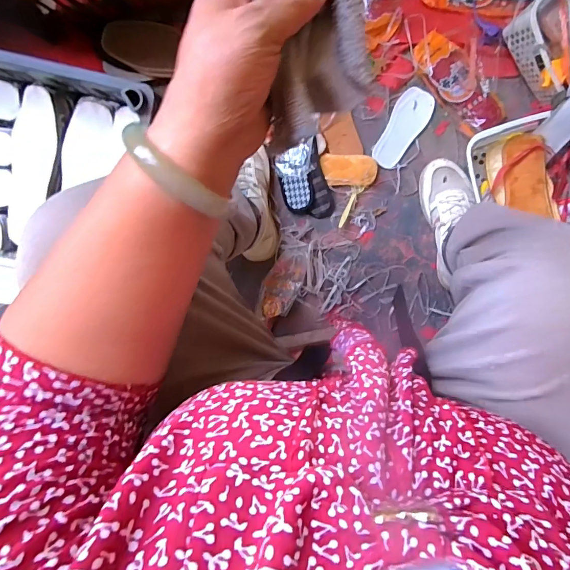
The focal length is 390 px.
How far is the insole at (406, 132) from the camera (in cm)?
70.8
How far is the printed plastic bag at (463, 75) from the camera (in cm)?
69.0
